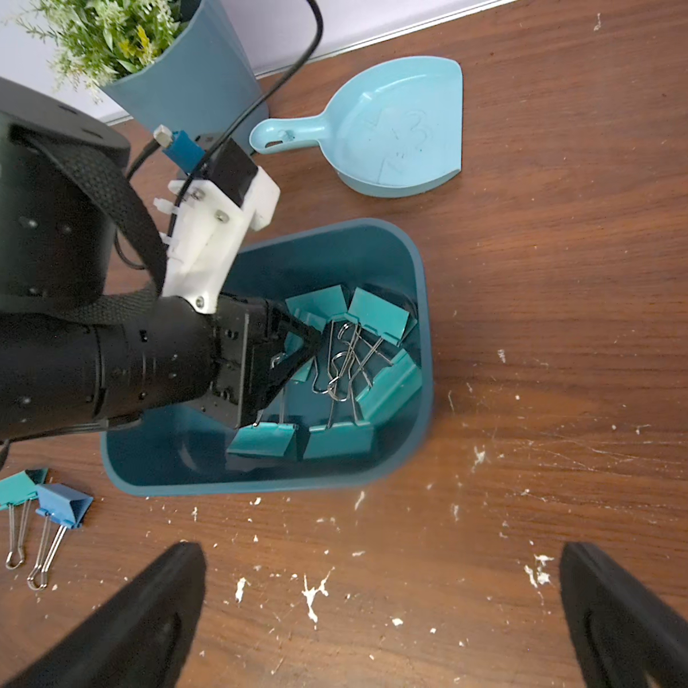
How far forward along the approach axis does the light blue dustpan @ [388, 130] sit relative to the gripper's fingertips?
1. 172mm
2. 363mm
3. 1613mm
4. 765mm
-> 2
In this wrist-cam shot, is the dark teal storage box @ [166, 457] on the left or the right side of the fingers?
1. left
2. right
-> 1
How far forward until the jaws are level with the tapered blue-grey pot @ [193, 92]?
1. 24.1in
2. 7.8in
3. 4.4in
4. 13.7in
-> 4
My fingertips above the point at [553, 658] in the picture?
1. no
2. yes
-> 2
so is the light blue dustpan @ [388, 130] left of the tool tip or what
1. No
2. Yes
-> 1
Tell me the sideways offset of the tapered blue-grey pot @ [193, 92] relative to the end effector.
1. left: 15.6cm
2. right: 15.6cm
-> 1
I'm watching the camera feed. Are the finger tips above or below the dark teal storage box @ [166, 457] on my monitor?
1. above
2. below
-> 2
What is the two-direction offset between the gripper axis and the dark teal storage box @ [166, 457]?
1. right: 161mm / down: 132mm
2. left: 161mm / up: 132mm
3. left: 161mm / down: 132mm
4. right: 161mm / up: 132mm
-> 3
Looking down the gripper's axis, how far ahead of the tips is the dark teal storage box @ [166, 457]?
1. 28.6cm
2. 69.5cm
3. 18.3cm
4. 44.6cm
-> 3
